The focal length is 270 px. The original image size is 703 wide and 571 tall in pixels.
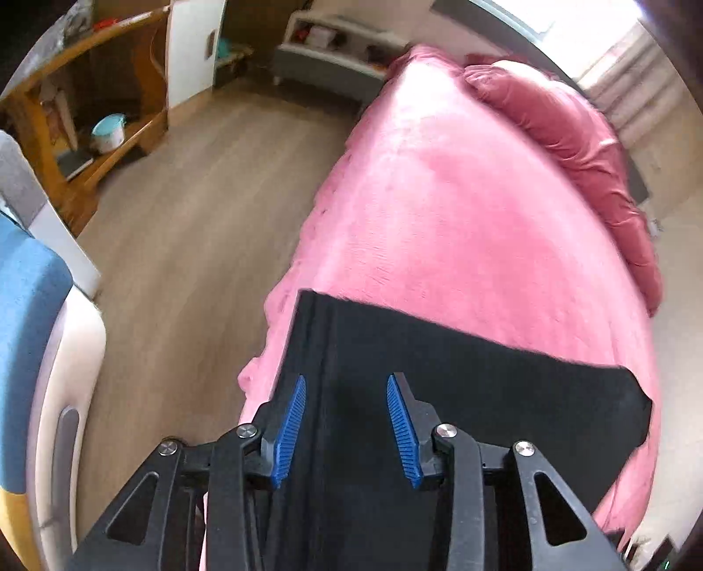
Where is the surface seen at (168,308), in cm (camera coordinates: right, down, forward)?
(-40.3, 0.9, 52.9)

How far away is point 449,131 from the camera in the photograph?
31.8cm

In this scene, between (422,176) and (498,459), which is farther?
(422,176)

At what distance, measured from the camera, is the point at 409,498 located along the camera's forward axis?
0.123 metres

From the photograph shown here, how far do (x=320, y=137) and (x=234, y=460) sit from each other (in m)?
1.088

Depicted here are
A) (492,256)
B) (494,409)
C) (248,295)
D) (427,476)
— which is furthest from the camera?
(248,295)

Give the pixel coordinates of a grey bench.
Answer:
(330, 66)

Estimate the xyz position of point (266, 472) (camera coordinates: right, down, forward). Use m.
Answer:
(-0.021, 0.046, 0.062)

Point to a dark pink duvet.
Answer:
[571, 131]

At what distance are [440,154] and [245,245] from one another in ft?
1.727

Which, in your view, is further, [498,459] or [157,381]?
[157,381]

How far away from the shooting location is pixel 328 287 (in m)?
0.173

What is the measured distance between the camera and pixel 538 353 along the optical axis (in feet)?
0.614

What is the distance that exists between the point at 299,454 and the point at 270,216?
0.690m

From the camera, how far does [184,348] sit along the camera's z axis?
51.4 centimetres

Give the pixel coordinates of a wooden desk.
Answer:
(88, 110)

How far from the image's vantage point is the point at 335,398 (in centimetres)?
13.6

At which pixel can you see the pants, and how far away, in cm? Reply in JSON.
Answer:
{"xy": [462, 395], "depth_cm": 15.7}

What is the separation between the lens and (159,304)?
1.724 ft

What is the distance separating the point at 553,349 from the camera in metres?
0.212

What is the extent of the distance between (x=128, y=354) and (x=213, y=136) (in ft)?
2.591
